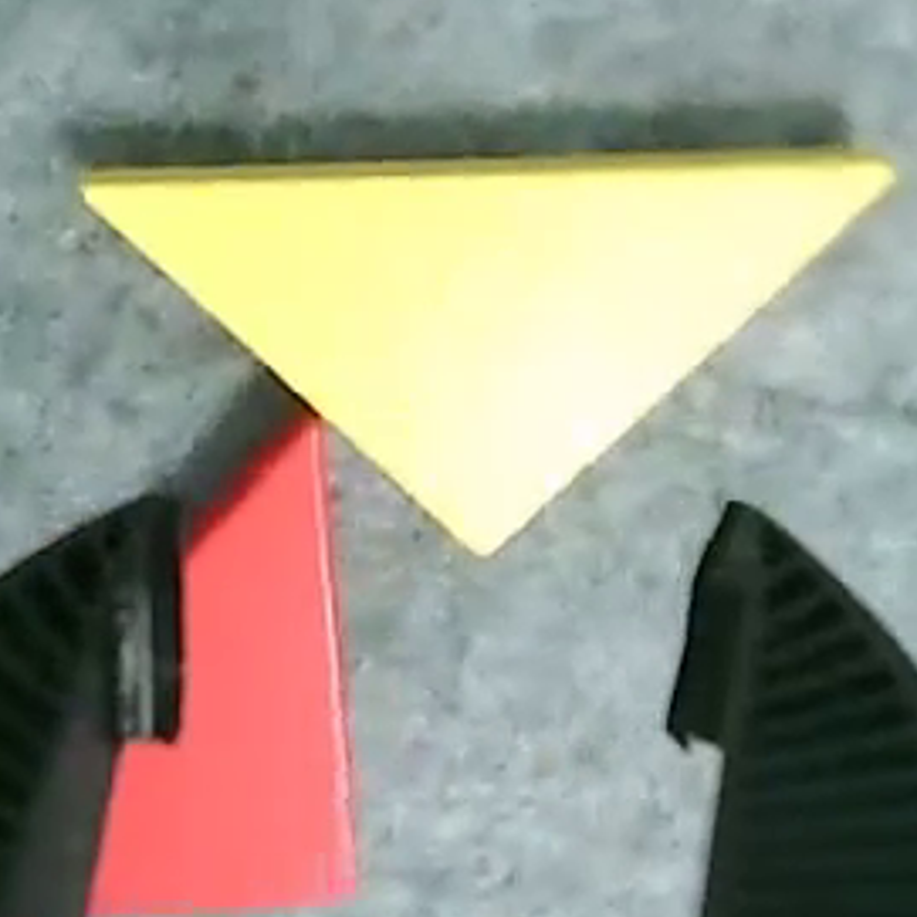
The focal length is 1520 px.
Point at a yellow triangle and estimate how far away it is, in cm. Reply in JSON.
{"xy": [485, 323], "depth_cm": 18.3}
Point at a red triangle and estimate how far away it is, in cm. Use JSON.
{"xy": [228, 817], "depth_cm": 19.8}
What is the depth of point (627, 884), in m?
0.215
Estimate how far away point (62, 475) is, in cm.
19.6
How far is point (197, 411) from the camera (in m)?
0.195
